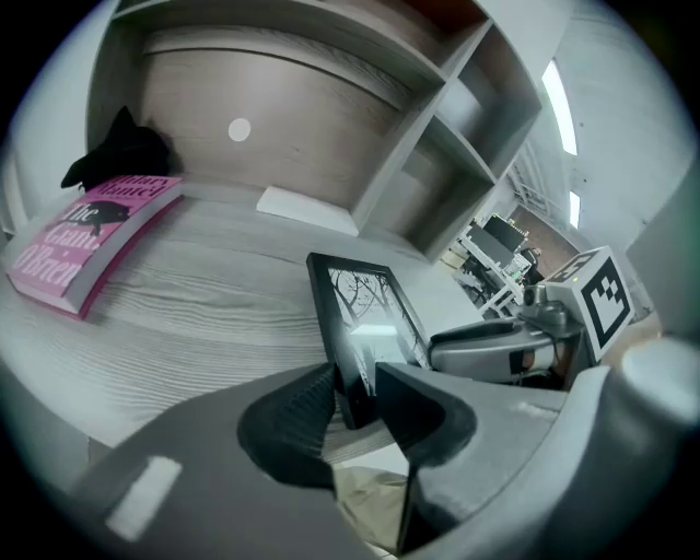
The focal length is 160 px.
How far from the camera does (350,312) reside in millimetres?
144

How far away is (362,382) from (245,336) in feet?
0.32

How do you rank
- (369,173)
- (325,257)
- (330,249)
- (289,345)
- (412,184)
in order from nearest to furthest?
1. (289,345)
2. (325,257)
3. (330,249)
4. (369,173)
5. (412,184)

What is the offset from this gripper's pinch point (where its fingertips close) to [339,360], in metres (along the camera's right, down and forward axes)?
(-0.017, 0.006, 0.006)

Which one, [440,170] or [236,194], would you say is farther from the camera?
[440,170]

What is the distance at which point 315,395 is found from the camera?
78 mm

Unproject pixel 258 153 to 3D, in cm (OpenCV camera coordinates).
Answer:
(-19.6, -27.1, 26.9)

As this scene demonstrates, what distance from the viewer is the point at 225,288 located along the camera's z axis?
0.13 m

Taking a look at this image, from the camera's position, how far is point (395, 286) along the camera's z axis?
19.5 cm

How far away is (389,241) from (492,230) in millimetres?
2382

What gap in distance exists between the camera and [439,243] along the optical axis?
0.44 meters

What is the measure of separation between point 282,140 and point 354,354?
40.4 centimetres

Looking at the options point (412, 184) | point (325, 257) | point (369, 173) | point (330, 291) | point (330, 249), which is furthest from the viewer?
point (412, 184)

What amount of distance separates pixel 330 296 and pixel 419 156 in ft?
1.38

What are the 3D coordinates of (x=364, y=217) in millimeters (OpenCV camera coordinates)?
(27, -132, 323)

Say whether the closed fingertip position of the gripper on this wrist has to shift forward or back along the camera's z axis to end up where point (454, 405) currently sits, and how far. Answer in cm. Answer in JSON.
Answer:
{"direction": "back", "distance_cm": 6.1}

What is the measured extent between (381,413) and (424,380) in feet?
0.17

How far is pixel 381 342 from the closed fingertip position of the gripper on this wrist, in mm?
33

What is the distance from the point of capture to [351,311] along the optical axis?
0.474 feet

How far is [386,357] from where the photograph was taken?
132 millimetres

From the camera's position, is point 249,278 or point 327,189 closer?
point 249,278

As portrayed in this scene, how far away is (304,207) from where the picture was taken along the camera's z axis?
310 millimetres

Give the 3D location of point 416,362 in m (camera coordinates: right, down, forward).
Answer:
(0.060, 0.076, 0.138)

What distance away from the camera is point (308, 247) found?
22.9cm

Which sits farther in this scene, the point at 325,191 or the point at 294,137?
the point at 325,191

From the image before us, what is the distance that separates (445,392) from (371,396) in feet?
0.23

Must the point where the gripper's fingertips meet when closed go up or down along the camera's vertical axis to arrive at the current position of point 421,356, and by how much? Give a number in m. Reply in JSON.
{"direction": "down", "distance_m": 0.020}
